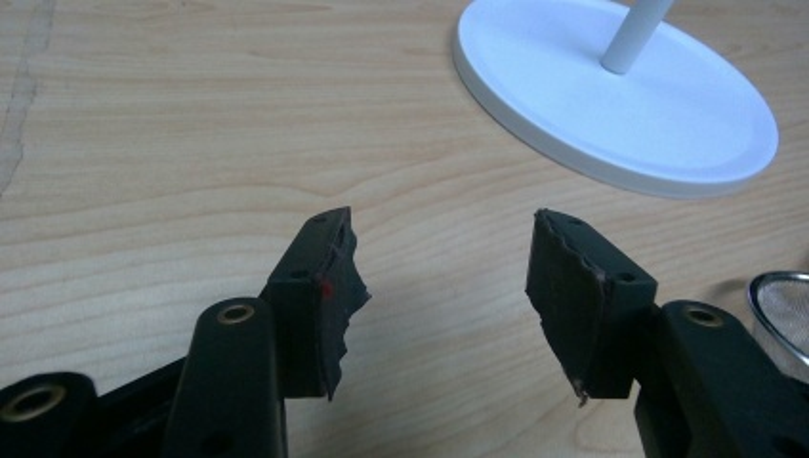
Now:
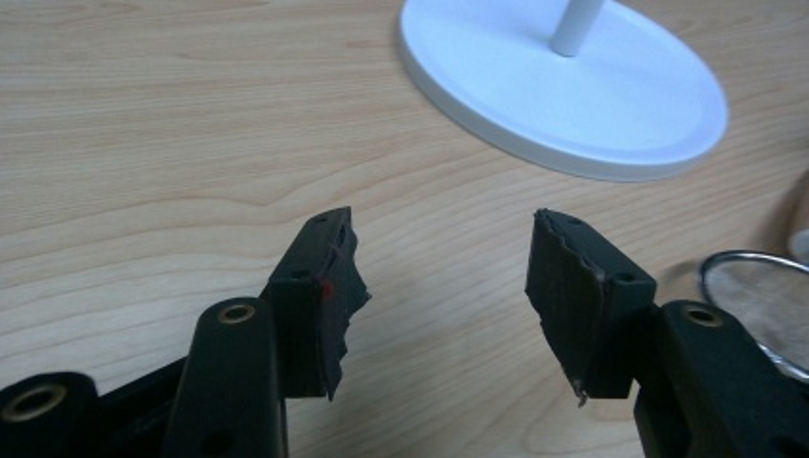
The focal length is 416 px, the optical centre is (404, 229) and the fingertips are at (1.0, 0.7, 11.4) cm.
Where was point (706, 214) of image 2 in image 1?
[755, 235]
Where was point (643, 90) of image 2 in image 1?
[692, 111]
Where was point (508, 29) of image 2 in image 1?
[561, 44]
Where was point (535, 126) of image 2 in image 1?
[585, 139]
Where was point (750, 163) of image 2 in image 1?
[799, 188]
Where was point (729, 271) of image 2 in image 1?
[779, 292]
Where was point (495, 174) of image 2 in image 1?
[545, 182]
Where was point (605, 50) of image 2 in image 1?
[656, 70]
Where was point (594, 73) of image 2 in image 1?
[643, 91]
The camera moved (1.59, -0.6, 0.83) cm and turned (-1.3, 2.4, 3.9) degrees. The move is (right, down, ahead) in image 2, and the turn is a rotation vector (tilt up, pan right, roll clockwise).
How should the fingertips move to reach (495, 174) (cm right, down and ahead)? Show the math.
In image 1: (545, 182)
Lens distortion: small
Without the rotation = (545, 182) rotated by (1.3, -2.4, -3.9) degrees = (522, 164)
Parallax in x = 522 − 495 = 27 px
Pixels from centre = 522 − 404 = 118 px
Depth = (focal length × move right − pixels from centre × move ahead) / parallax = (416 × 1.59 − 118 × 0.83) / 27 = (661.44 − 97.94) / 27 = 563.5 / 27 = 20.9 cm
Right of the camera = (x − centre x) × depth / focal length = (495 − 404) × 20.9 / 416 = 4.6 cm
Down from the camera = (y − centre y) × depth / focal length = (174 − 229) × 20.9 / 416 = -2.8 cm
Offset = (right, down, depth) − fingertips = (4.6, -2.8, 20.9) − (1.0, 0.7, 11.4) = (3.6, -3.5, 9.5) cm
Would closing now pinch that exact spot? no
